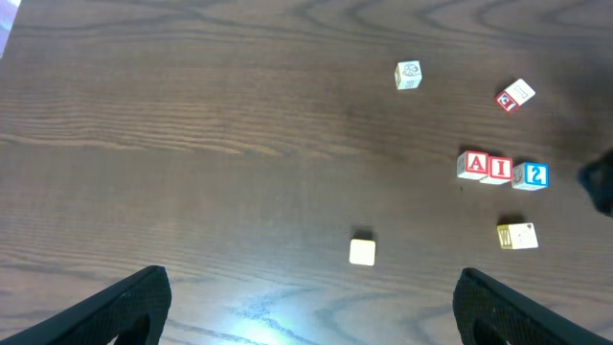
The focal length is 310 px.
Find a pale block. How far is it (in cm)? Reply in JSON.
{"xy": [362, 245], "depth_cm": 39.4}
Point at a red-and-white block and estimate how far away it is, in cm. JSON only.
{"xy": [499, 176], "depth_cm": 40.0}
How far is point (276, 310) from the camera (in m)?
0.413
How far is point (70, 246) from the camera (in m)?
0.455
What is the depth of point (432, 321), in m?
0.396
